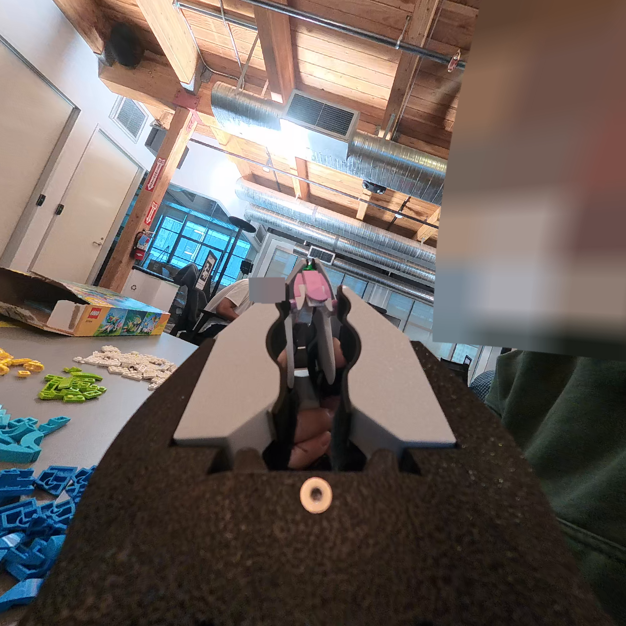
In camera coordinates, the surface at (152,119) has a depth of 4.24 metres.
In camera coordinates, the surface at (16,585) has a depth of 0.11 metres.
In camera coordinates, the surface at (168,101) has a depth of 3.28 metres.
